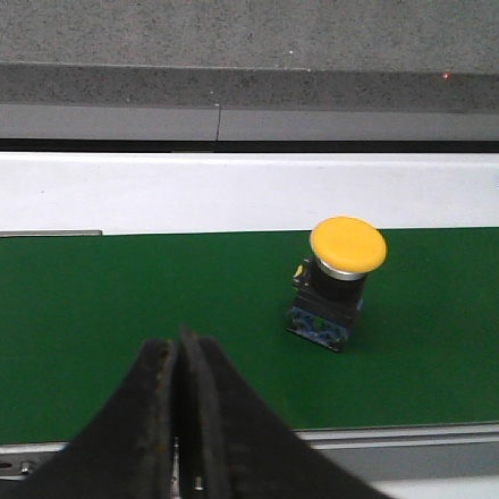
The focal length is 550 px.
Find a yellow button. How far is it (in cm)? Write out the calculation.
Location: (346, 243)
Endpoints: (311, 244), (386, 244)
Apparent size = 386 - 311 = 75 px
Actual size ≈ 3.9 cm
Distance = focal length * actual size / apparent size = 550 * 3.9 / 75 = 28.6 cm
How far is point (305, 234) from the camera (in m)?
0.397
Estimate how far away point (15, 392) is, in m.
0.305
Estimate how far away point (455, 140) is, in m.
0.589
